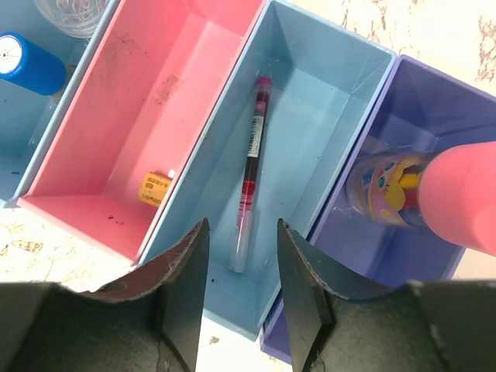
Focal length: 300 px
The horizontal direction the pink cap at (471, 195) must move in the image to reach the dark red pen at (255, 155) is left.
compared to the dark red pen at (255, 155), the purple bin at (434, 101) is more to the right in this shot.
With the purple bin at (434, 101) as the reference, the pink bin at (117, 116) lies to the left in the picture.
